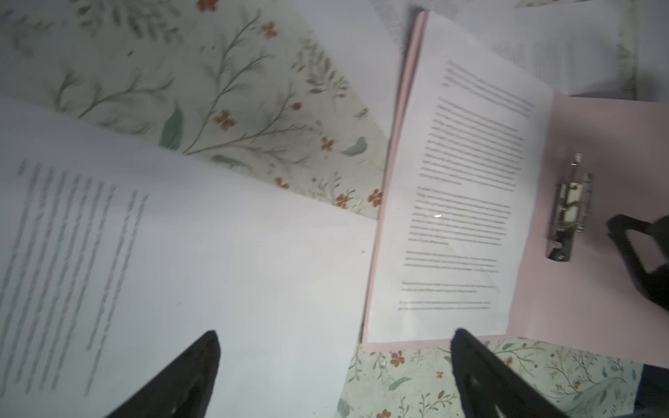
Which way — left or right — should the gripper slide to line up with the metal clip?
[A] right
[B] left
A
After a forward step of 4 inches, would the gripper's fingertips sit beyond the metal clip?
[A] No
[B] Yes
A
